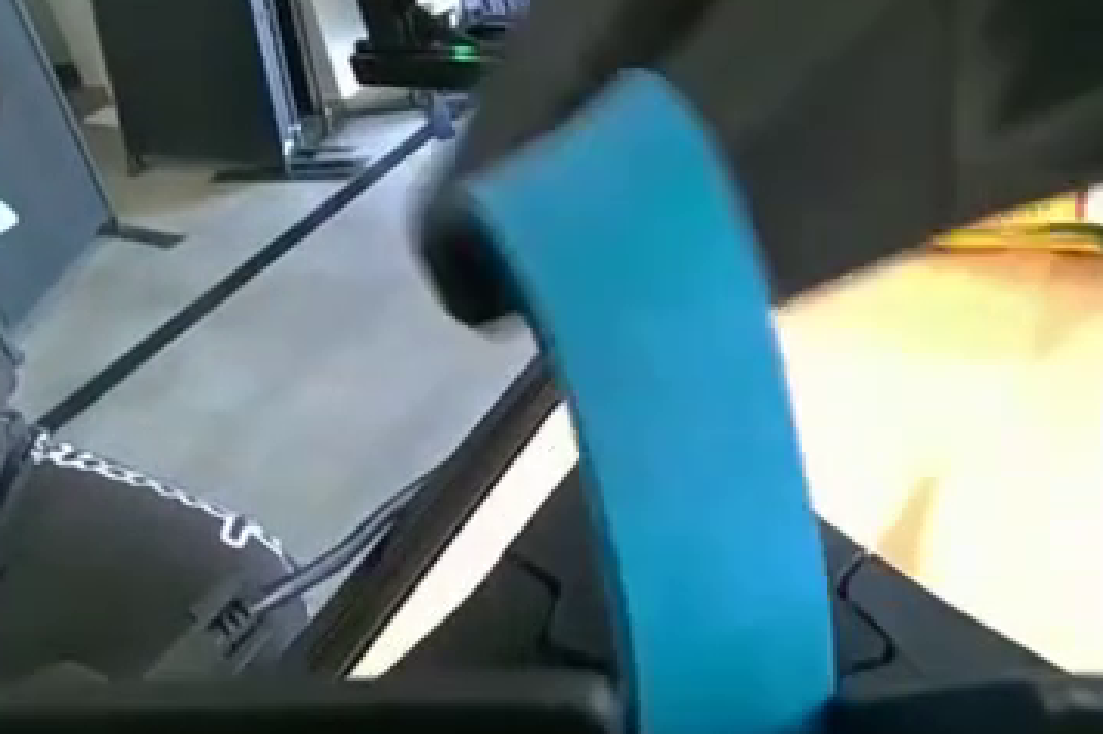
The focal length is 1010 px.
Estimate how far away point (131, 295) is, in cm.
215.9
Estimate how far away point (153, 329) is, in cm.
201.6
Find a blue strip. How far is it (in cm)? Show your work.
Pixel: (605, 209)
Opposite edges: (589, 494), (796, 441)
Size in pixels = sqrt((796 - 589)**2 + (494 - 441)**2) = 214 px
True size ~ 1.3 cm
Depth = focal length * true size / size in pixels = 1010 * 1.3 / 214 = 6.1 cm
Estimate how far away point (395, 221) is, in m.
2.26
